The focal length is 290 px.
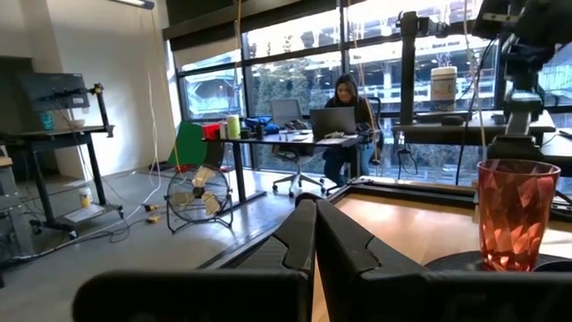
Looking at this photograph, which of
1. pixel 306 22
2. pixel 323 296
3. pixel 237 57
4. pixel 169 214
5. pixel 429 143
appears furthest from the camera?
pixel 237 57

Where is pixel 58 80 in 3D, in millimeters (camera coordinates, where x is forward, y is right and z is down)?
(2944, -2373, -850)

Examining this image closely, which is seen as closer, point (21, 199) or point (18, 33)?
point (21, 199)

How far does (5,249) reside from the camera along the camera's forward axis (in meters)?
2.42

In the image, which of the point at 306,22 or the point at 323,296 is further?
the point at 306,22

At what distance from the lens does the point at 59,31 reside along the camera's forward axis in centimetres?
399.7

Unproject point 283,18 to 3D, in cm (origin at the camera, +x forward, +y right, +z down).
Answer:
(393.5, -6.5, -198.6)

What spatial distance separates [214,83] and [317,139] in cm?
317.9

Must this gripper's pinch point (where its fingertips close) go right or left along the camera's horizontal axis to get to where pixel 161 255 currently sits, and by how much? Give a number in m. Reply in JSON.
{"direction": "left", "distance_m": 1.028}

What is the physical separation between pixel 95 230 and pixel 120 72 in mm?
2916

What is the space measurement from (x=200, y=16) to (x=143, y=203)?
10.376 feet

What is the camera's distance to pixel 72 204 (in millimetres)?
3539

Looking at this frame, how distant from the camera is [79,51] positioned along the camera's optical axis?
419.0cm

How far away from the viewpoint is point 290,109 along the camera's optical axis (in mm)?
3687

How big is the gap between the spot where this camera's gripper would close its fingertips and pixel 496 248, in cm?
42.9

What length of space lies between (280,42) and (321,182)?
2080 mm

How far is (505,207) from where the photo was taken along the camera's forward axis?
38.8cm

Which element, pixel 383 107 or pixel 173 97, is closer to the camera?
pixel 383 107

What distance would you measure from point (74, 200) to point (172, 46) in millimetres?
3126

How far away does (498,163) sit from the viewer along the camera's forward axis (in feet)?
1.48

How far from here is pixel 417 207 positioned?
70.6cm

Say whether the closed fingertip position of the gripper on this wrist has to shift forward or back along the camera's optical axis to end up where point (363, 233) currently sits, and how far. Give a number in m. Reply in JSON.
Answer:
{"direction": "back", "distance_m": 0.033}

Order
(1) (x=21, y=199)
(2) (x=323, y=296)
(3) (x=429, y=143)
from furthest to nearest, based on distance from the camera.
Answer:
(1) (x=21, y=199) → (3) (x=429, y=143) → (2) (x=323, y=296)

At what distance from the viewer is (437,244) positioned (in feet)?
1.73

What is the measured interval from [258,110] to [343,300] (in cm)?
449.4

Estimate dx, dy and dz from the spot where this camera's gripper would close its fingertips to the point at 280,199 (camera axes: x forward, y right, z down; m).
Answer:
(3.290, -0.108, 0.398)

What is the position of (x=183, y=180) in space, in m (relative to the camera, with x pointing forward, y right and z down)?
(3.126, -1.137, 0.182)
